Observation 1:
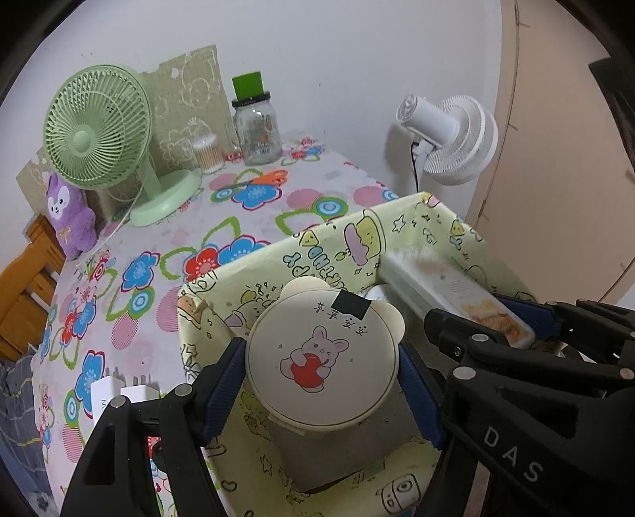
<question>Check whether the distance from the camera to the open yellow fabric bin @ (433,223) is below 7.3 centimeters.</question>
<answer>No.</answer>
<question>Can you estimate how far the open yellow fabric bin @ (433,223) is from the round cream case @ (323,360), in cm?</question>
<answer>Around 13.5 centimeters.</answer>
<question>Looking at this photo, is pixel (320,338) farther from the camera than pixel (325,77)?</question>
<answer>No.</answer>
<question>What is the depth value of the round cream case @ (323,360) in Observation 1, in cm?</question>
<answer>Around 10.8 centimeters.</answer>
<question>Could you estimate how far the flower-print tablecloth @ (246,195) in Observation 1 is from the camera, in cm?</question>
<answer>Around 36.9 centimeters.</answer>
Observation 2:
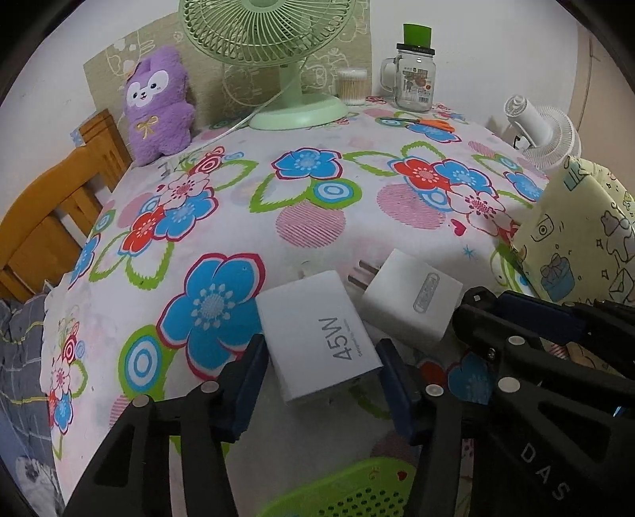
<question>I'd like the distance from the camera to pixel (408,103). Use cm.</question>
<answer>Around 35.1 centimeters.</answer>
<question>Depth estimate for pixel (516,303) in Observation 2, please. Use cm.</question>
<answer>Around 10.1 centimeters.</answer>
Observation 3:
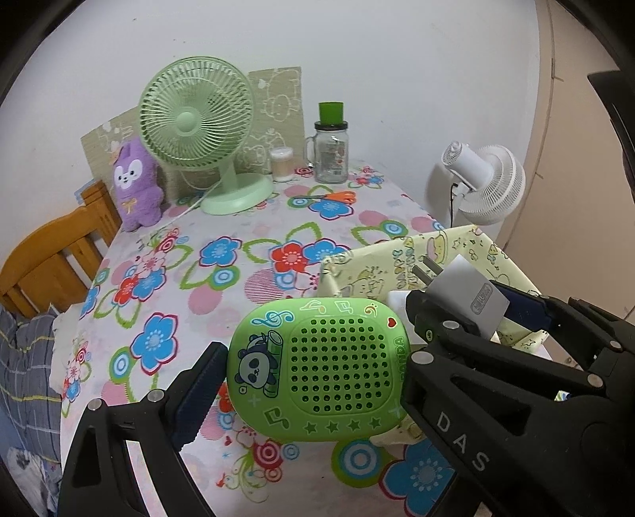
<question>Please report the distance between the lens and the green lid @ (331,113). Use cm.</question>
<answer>Around 41.9 centimeters.</answer>
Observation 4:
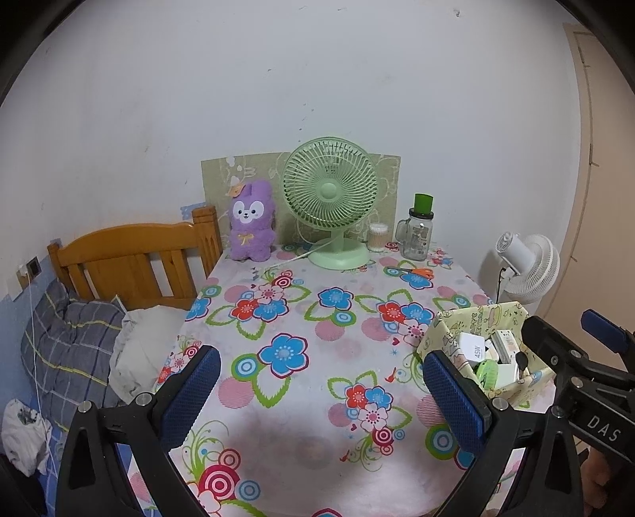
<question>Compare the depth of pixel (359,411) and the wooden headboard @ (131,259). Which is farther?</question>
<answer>The wooden headboard @ (131,259).</answer>
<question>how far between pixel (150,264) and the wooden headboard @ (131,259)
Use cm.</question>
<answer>Around 7.9 centimeters.</answer>
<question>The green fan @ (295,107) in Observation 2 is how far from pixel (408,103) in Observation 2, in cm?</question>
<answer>Around 21.4 centimeters.</answer>
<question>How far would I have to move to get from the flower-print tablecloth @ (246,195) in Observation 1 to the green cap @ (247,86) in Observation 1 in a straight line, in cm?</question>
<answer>Around 20.5 centimeters.</answer>
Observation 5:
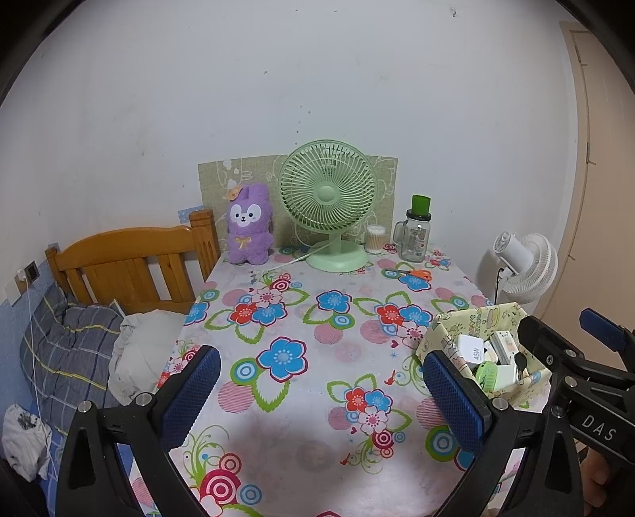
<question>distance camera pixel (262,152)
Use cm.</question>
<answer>Around 61.5 centimeters.</answer>
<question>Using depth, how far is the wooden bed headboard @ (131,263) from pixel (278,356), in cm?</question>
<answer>Around 71.2 centimeters.</answer>
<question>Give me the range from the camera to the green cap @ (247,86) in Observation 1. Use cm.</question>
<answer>Around 31.3 centimeters.</answer>
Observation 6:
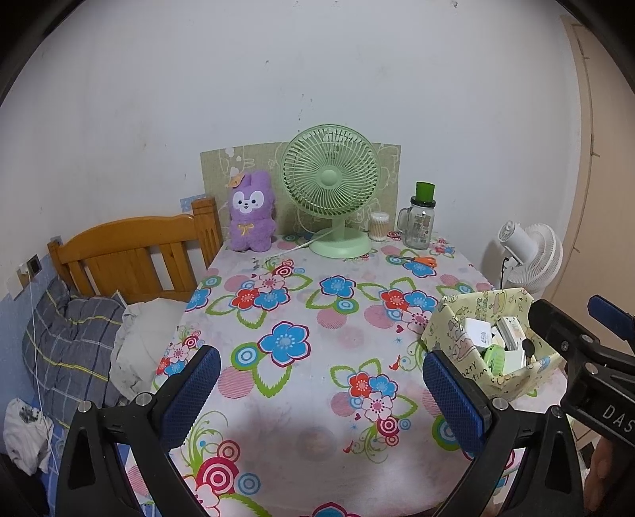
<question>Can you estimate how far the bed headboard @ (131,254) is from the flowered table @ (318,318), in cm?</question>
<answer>Around 75.2 centimeters.</answer>
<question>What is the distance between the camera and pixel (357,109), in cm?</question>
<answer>Around 56.9 centimeters.</answer>
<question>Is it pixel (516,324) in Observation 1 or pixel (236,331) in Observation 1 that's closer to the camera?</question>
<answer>Pixel (516,324) in Observation 1.</answer>
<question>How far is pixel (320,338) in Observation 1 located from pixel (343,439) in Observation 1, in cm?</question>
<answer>Around 9.9 centimeters.</answer>
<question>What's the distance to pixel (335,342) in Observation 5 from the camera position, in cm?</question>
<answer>Around 42.0 centimeters.</answer>
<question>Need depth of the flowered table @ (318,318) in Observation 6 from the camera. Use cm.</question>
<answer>Around 43.2 centimeters.</answer>
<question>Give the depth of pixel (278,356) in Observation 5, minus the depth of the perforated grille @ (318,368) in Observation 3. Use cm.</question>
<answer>28.5 centimeters.</answer>
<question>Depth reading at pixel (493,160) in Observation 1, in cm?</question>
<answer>Around 81.7 centimeters.</answer>
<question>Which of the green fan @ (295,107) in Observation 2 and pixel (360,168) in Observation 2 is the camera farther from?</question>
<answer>The green fan @ (295,107) in Observation 2.</answer>
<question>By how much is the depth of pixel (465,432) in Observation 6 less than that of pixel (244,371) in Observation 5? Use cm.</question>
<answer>29.7 centimeters.</answer>
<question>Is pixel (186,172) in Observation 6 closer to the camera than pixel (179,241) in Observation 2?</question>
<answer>No.</answer>
